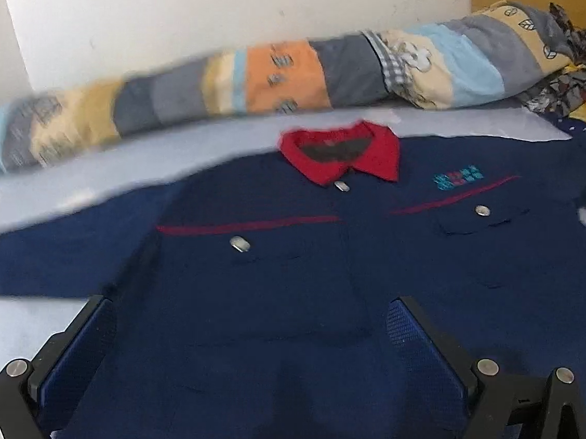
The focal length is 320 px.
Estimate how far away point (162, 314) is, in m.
0.274
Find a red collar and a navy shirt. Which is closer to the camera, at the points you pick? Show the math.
Red collar: at (381, 159), depth: about 41.7 cm
Navy shirt: at (254, 395), depth: about 19.9 cm
Comparison: 19.9 < 41.7
Answer: navy shirt
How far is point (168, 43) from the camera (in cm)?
107.4
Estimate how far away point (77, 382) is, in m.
0.072
